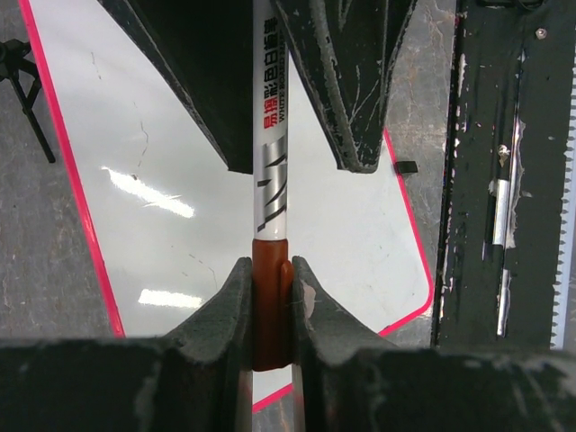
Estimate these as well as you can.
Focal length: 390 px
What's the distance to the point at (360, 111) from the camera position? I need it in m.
0.093 m.

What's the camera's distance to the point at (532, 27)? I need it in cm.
41.2 cm.

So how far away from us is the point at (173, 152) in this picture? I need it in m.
0.279 m.

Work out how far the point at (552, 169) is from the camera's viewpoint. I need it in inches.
16.2 in.

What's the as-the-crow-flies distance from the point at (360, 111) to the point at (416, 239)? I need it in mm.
334 mm.

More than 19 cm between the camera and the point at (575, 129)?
Yes.

